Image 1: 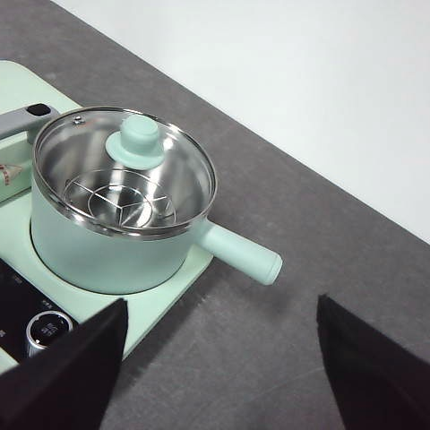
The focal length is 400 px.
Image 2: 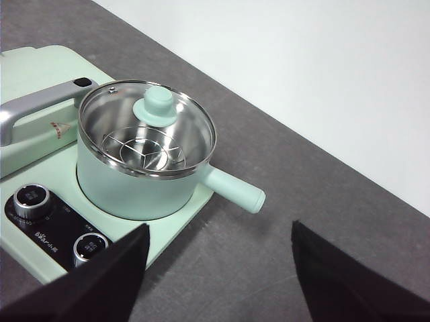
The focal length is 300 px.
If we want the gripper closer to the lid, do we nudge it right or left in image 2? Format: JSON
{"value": "left"}
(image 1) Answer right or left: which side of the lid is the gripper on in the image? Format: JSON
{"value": "right"}
